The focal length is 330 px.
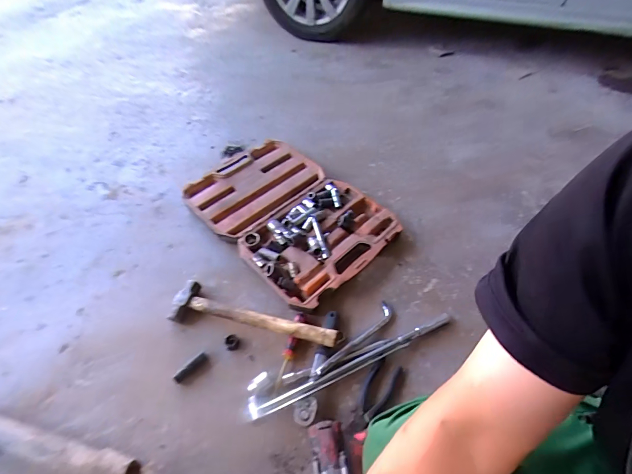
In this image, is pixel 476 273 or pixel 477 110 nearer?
pixel 476 273

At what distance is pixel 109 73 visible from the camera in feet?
4.771

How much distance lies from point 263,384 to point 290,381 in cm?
5.3

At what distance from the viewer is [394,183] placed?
3.525 ft

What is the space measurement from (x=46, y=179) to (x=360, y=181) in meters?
1.023

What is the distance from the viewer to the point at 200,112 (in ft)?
4.199

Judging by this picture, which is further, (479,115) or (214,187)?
(479,115)

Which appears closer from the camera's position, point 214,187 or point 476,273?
point 476,273

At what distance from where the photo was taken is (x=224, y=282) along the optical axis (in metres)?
0.838

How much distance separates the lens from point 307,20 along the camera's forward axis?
163.4 centimetres

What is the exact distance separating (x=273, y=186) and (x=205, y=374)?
55.7 centimetres

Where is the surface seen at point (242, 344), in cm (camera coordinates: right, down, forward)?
(-16.6, 24.1, 73.8)

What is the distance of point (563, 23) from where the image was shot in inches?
57.46

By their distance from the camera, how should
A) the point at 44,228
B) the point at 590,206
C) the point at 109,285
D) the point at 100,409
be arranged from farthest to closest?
1. the point at 44,228
2. the point at 109,285
3. the point at 100,409
4. the point at 590,206

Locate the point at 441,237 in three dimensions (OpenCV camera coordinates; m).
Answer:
(0.360, 0.002, 0.942)

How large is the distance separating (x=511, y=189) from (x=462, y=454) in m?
0.986

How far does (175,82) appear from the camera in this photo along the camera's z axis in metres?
1.414

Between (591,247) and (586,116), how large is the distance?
1534 mm

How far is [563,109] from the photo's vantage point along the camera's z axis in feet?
4.487

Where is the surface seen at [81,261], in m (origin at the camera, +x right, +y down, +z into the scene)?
(-0.627, 0.066, 0.877)

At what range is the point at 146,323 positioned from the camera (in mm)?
766

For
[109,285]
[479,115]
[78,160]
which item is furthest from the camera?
[479,115]

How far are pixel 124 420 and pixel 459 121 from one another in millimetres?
1423
